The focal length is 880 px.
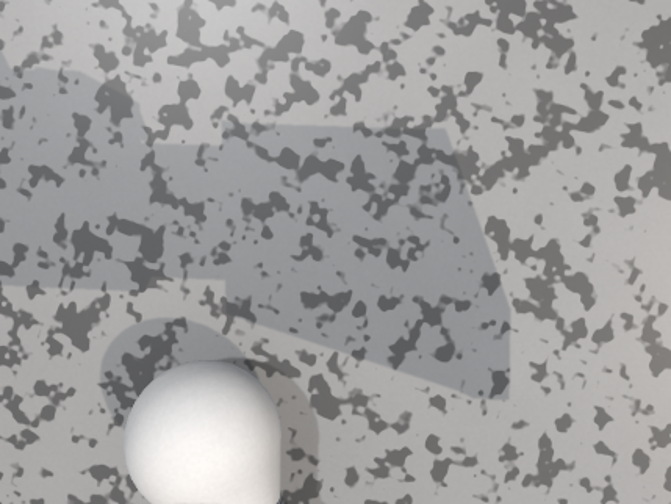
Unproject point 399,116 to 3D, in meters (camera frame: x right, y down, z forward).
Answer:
(0.011, -0.023, 0.151)

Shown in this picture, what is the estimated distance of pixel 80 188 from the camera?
0.526 feet

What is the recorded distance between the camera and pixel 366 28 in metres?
0.149

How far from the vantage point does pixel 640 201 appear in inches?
5.83

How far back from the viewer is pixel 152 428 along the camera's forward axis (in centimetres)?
14.1

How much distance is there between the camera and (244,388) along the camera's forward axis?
5.75 inches

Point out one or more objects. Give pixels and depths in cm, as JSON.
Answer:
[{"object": "bulb", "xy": [218, 465], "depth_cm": 14.0}]

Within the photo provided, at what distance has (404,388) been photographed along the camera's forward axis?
6.27 inches

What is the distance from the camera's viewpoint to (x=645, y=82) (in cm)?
14.4

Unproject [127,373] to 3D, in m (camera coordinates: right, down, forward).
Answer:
(-0.038, 0.022, 0.165)

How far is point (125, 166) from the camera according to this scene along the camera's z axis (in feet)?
0.520
